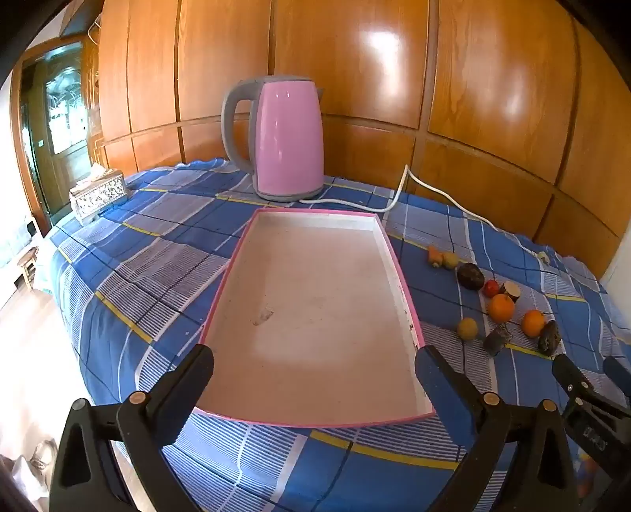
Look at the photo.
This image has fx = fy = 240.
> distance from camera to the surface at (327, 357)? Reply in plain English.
The estimated depth of the surface at (327, 357) from the camera is 20.3 centimetres.
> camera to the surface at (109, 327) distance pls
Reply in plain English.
From where the picture was taken, the surface at (109, 327) is about 20.8 centimetres away.
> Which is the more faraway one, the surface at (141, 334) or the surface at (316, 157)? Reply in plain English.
Checking the surface at (141, 334) against the surface at (316, 157), the farther from the camera turns out to be the surface at (316, 157).
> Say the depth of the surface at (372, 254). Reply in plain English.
Looking through the camera, the surface at (372, 254) is about 31.7 centimetres away.
